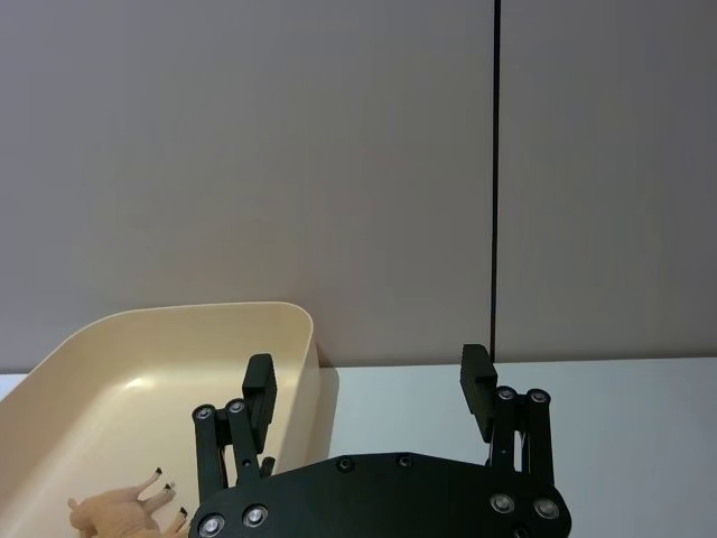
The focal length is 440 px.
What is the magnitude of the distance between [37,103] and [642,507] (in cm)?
53.7

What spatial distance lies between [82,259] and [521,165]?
15.99 inches

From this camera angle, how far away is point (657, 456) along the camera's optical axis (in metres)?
0.332

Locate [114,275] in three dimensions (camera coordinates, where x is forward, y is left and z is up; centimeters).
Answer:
(42.9, 23.7, -0.5)

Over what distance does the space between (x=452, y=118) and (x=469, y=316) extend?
0.611 feet

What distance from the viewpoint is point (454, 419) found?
38.5 centimetres

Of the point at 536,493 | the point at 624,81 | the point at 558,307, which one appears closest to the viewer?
the point at 536,493

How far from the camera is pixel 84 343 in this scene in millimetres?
421

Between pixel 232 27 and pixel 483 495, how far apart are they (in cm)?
32.0

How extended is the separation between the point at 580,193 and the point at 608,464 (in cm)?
20.9

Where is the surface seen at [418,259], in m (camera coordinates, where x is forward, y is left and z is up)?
(0.390, -0.054, 0.009)

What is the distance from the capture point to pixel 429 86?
0.313 meters

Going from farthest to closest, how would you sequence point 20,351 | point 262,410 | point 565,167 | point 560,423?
point 20,351 > point 560,423 > point 565,167 > point 262,410

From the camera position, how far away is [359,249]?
39.0 cm

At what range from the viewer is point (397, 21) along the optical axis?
0.293 metres

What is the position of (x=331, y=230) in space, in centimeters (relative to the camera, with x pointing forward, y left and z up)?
(38.2, 2.2, 3.4)

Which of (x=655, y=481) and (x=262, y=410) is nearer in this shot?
(x=262, y=410)

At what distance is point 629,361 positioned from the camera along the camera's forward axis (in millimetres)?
411

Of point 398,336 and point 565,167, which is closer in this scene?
point 565,167

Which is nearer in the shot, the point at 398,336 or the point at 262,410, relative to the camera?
the point at 262,410

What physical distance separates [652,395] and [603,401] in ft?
0.140

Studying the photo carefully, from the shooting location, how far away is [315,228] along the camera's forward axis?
0.382 meters

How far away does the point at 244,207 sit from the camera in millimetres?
377
